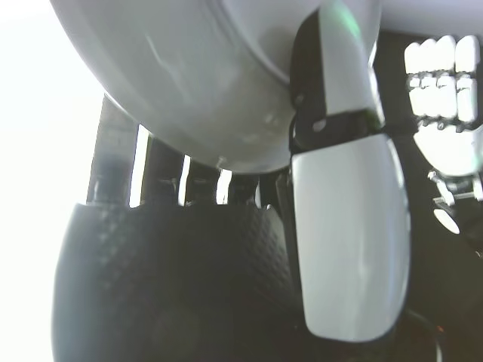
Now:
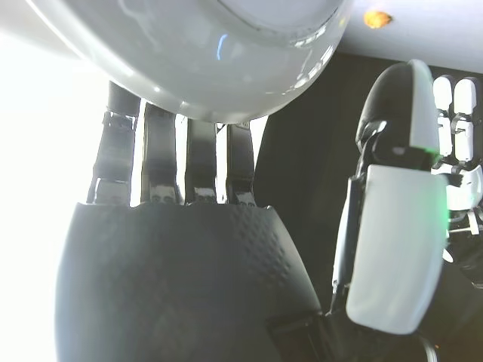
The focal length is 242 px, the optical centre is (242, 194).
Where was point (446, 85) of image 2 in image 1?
[452, 43]
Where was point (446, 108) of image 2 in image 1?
[449, 68]
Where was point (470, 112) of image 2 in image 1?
[473, 69]
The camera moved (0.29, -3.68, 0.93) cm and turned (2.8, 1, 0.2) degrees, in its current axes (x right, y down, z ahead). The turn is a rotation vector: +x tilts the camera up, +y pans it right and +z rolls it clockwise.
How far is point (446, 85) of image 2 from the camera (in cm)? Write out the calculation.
Same point in image 1: (452, 43)
Lens distortion: too large to triangulate
Estimated depth ≈ 25.5 cm
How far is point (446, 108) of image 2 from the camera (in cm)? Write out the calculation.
Same point in image 1: (449, 68)
Lens distortion: too large to triangulate
Estimated depth ≈ 26.6 cm
